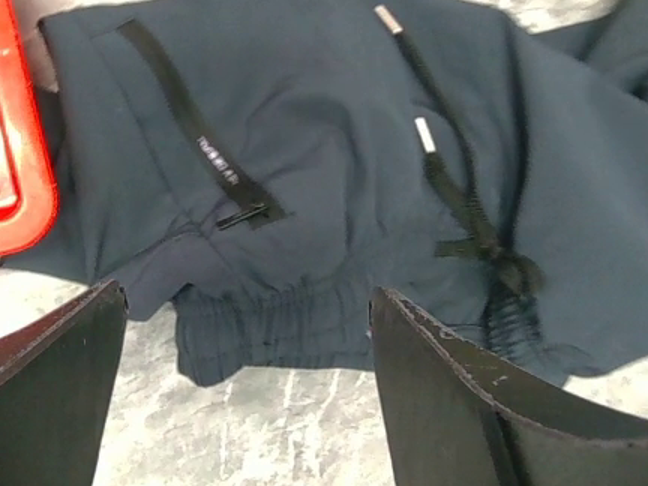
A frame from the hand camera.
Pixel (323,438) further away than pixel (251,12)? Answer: Yes.
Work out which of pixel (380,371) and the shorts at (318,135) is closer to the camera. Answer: Pixel (380,371).
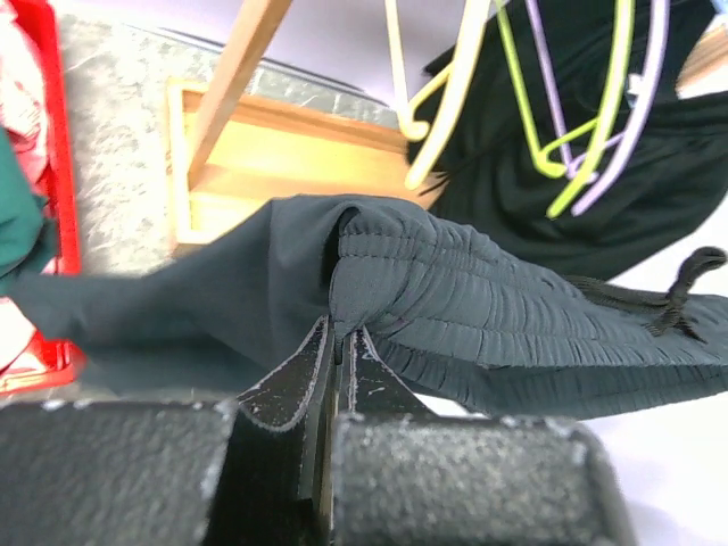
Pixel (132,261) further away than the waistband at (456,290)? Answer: Yes.
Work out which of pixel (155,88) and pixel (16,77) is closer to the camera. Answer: Pixel (16,77).
